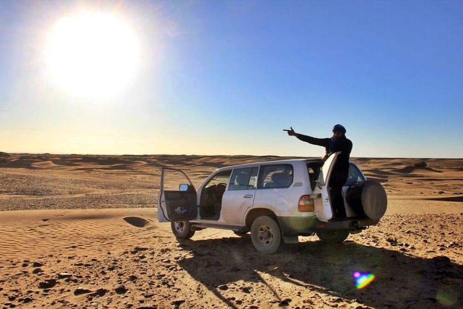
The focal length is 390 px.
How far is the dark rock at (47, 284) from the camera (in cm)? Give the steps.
Edges: (38, 285), (56, 282)
Physical size ≈ 28.6 cm
Size in the image = sqrt((56 - 38)^2 + (285 - 282)^2) = 18 px
Distance from the camera = focal length * physical size / size in the image = 390 * 28.6 / 18 = 619.7 cm
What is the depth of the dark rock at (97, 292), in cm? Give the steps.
Edges: (90, 294), (105, 294)
Physical size ≈ 21.7 cm
Size in the image = 105 - 90 = 15 px
Distance from the camera = focal length * physical size / size in the image = 390 * 21.7 / 15 = 564.2 cm
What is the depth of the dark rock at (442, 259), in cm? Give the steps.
Edges: (432, 258), (450, 260)
Physical size ≈ 31.0 cm
Size in the image = sqrt((450 - 432)^2 + (260 - 258)^2) = 18 px
Distance from the camera = focal length * physical size / size in the image = 390 * 31.0 / 18 = 671.7 cm
